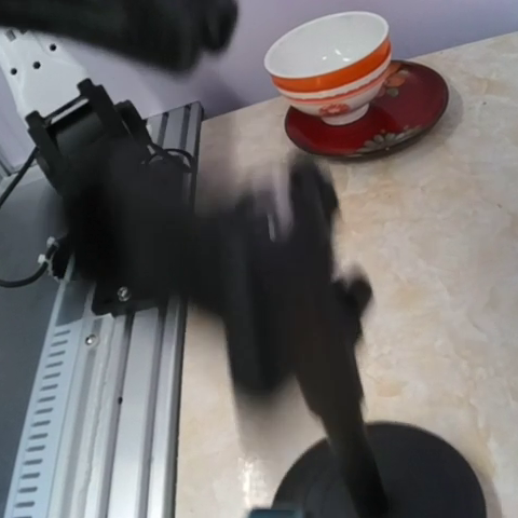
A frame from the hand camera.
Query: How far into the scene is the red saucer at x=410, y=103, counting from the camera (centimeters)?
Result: 50.7 centimeters.
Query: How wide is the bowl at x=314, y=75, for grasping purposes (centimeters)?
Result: 10.6 centimeters.
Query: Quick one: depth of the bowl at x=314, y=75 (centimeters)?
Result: 44.5 centimeters.
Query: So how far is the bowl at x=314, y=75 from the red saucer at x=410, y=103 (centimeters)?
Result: 11.6 centimeters.
